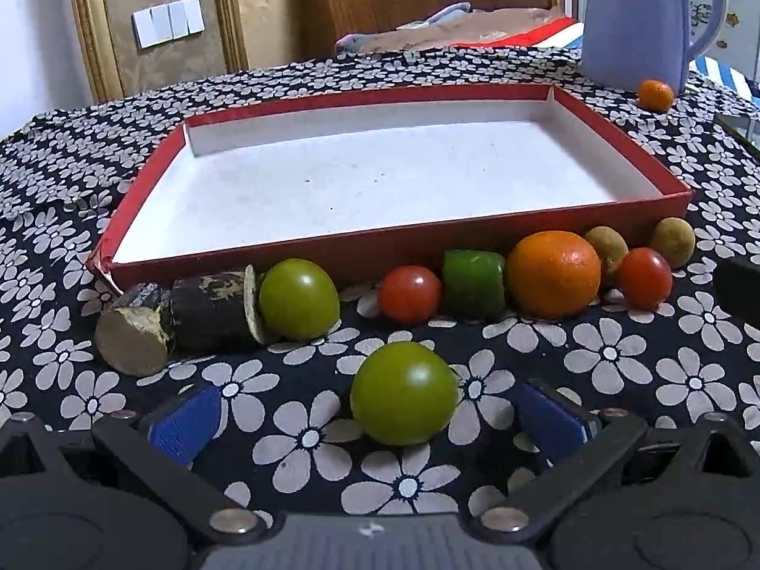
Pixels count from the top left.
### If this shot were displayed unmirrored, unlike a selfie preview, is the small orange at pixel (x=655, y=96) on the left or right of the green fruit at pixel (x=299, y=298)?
right

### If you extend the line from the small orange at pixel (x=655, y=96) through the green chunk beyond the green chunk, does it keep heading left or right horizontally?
left

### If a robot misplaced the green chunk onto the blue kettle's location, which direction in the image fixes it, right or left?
left

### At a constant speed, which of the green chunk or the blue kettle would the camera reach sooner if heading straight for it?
the green chunk

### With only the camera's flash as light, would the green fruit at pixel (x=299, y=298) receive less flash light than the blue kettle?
no

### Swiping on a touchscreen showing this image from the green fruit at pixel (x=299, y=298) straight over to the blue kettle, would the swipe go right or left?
right

